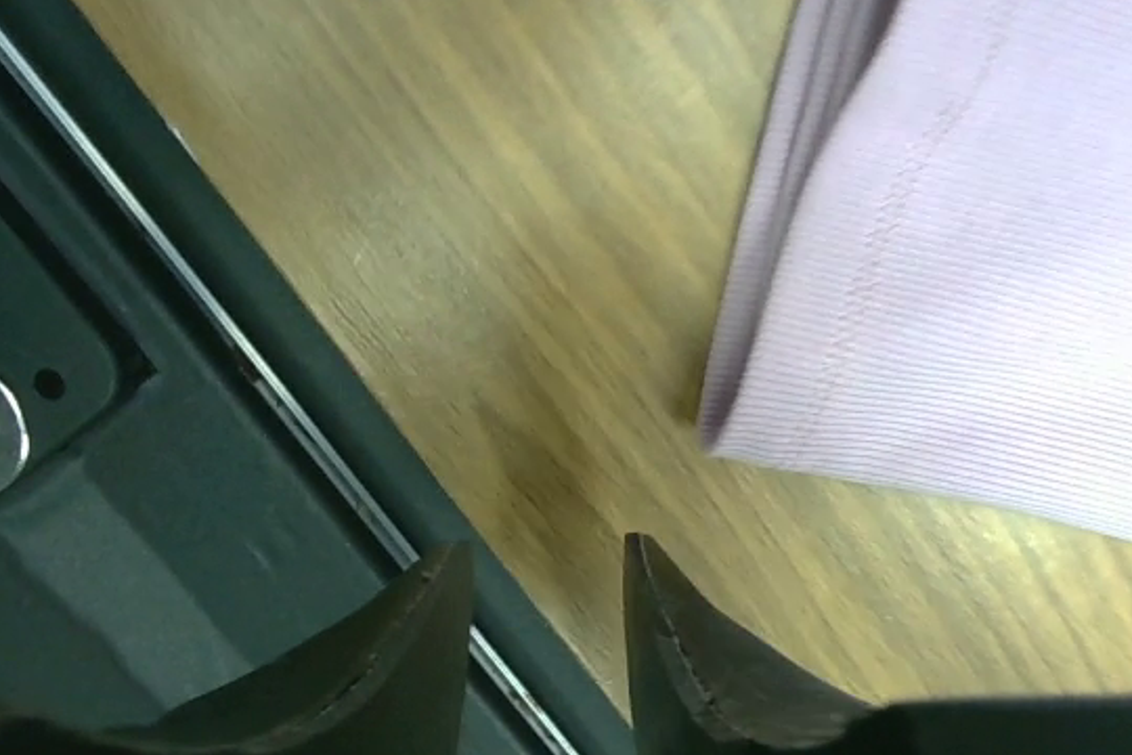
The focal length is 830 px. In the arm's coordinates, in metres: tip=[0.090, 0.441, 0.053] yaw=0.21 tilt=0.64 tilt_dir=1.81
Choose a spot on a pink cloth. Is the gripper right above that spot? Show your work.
Pink cloth: at (982, 296)
Spot straight below the gripper: (552, 514)
Offset right in the picture ≈ 0.080 m
Offset up in the picture ≈ 0.044 m
Picture right, in the arm's axes = (cos(yaw), sin(yaw)) = (cos(0.21), sin(0.21)) = (0.978, 0.208)
Picture up, in the arm's axes = (-sin(yaw), cos(yaw)) = (-0.208, 0.978)
Move = offset right × picture right + offset up × picture up = 0.080 × (0.978, 0.208) + 0.044 × (-0.208, 0.978) = (0.069, 0.060) m
New position = tip + move = (0.090, 0.441) + (0.069, 0.060) = (0.159, 0.501) m
Length of the move = √(0.069² + 0.060²) = 0.091 m
Lined up (within 0.02 m)? 0.091 ≥ 0.02, so no
